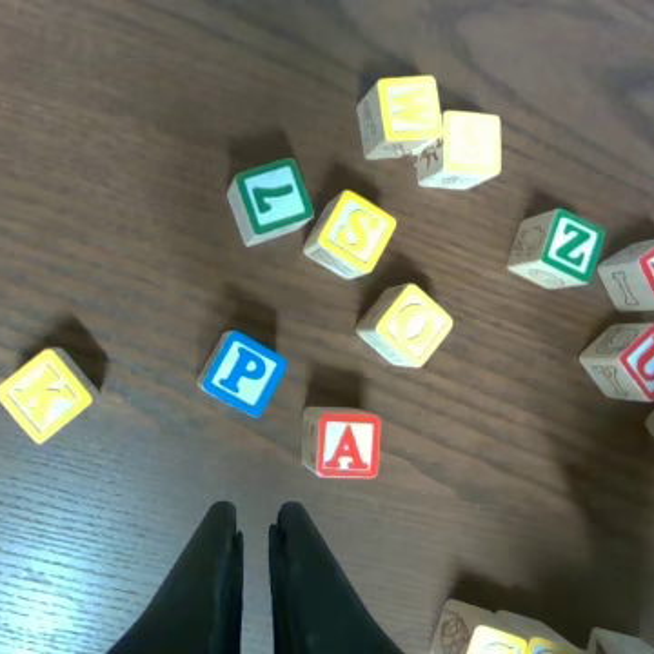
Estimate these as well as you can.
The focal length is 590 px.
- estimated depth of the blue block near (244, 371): 0.265 meters
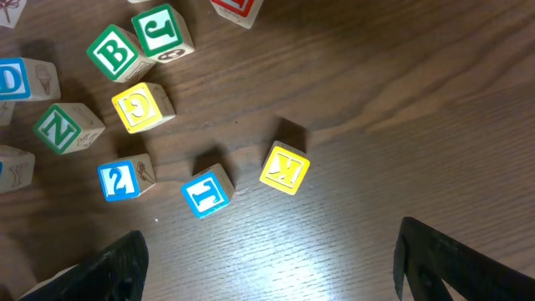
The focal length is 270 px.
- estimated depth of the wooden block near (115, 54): 0.197 meters
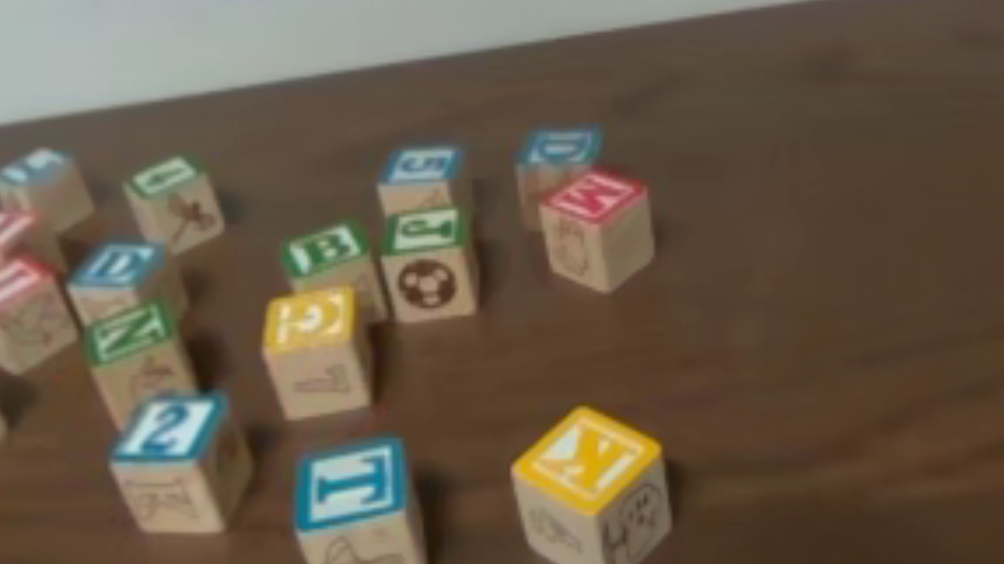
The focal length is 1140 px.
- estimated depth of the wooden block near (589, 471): 0.294 meters
